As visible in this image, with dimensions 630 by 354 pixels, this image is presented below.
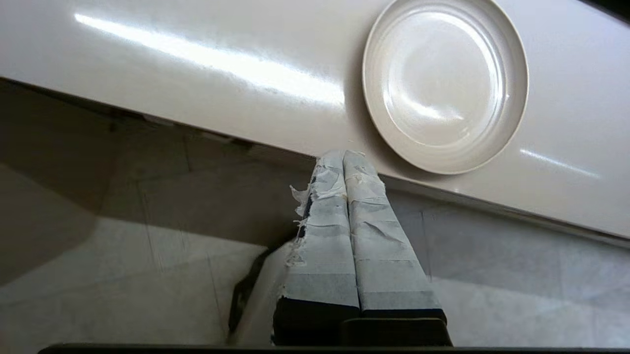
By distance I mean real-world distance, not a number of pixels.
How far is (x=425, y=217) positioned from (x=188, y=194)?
969 millimetres

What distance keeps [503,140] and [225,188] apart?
39.36 inches

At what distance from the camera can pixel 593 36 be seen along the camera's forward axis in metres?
0.411

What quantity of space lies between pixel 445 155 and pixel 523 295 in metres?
1.599

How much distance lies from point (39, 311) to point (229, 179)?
0.776 meters

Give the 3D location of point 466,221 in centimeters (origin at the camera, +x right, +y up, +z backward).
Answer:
(68.6, -17.6, -143.2)

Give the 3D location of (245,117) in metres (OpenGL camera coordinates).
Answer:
(-0.067, 0.063, -0.309)

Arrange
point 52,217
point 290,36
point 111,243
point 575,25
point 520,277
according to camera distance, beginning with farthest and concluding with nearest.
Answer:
point 520,277 → point 111,243 → point 52,217 → point 575,25 → point 290,36

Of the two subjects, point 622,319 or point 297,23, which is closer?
point 297,23

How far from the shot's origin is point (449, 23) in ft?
1.169

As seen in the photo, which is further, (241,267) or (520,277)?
(520,277)

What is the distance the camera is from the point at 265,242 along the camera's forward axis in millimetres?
1236

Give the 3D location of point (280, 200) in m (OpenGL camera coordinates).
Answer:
(-0.133, -0.072, -1.242)

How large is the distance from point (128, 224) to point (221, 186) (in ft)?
1.132

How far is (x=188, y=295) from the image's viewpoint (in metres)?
1.184

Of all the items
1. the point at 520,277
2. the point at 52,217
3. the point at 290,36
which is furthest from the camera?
the point at 520,277

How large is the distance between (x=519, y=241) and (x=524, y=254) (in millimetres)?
81

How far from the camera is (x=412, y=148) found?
34.5cm

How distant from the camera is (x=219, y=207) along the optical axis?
1188mm

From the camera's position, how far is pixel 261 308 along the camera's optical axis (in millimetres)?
993

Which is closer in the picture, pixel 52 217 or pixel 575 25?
pixel 575 25

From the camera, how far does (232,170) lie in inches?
46.94

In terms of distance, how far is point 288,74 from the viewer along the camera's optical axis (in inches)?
12.47
